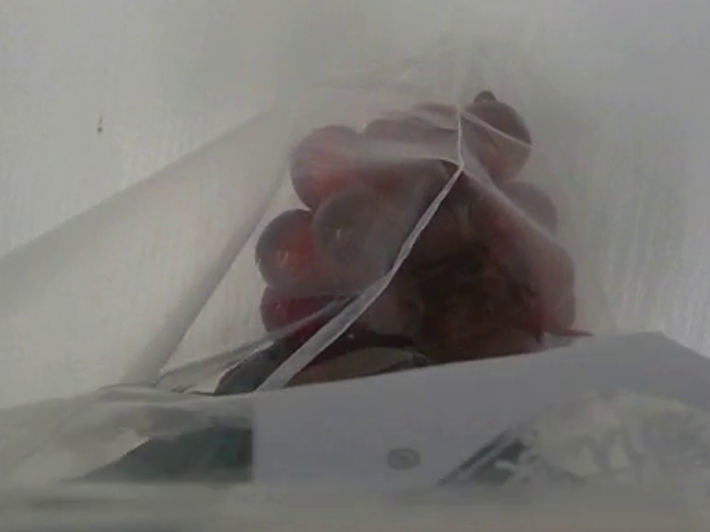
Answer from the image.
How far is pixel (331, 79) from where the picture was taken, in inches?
8.2in.

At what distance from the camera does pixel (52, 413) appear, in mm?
Approximately 240mm.

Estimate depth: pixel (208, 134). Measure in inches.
Maybe 8.6in.

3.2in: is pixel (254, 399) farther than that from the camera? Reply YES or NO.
YES

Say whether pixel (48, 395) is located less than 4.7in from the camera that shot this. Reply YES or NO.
NO

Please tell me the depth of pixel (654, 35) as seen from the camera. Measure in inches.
7.3in from the camera.

